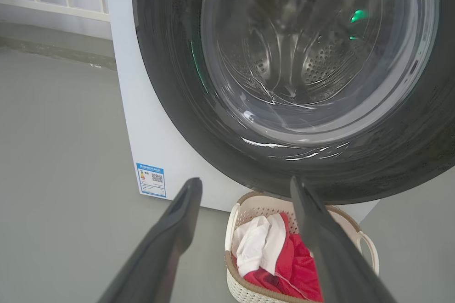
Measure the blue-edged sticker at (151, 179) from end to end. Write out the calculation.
True span ≈ 6.4 cm
Edges: (139, 181), (164, 178)
Apparent span = sqrt((164 - 139)^2 + (181 - 178)^2) = 25 px
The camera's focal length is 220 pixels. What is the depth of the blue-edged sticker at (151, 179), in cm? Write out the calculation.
Distance from the camera = focal length * true span / apparent span = 220 * 6.4 / 25 = 56.3 cm
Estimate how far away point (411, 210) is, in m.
0.817
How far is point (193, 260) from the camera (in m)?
0.500
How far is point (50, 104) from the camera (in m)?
0.732
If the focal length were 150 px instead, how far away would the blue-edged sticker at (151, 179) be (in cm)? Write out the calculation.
Distance from the camera = focal length * true span / apparent span = 150 * 6.4 / 25 = 38.4 cm
